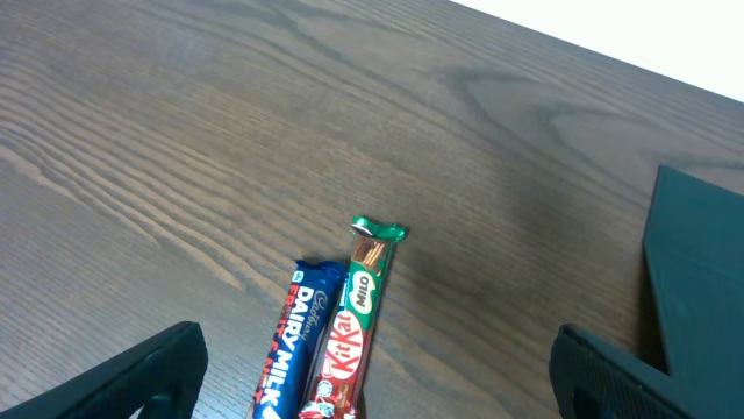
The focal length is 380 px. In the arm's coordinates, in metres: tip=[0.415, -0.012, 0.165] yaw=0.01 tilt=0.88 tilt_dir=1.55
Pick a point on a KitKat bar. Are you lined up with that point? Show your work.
KitKat bar: at (340, 378)
Going straight down, the gripper lands at: (361, 366)
Offset right in the image ≈ -0.013 m
Offset up in the image ≈ -0.008 m
Image right, in the arm's axes = (cos(yaw), sin(yaw)) = (cos(0.01), sin(0.01)) = (1.000, 0.010)
Image up, in the arm's axes = (-sin(yaw), cos(yaw)) = (-0.010, 1.000)
Move = offset right * image right + offset up * image up = -0.013 * (1.000, 0.010) + (-0.008) * (-0.010, 1.000) = (-0.013, -0.008) m
Target = tip + move = (0.415, -0.012) + (-0.013, -0.008) = (0.402, -0.020) m
Length of the move = sqrt((-0.013)^2 + (-0.008)^2) = 0.015 m
Lined up (within 0.02 m)? 0.015 < 0.02, so yes
